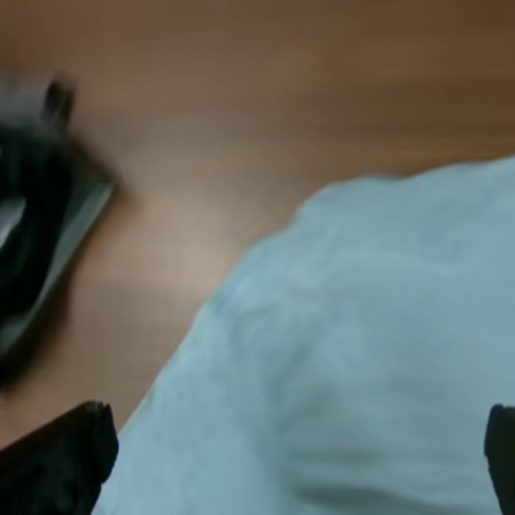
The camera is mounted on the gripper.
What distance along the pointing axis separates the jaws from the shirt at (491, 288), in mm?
213 millimetres from the fingertips.
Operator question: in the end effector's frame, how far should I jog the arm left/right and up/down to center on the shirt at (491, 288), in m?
Move the gripper 0.131 metres right and 0.083 metres down.
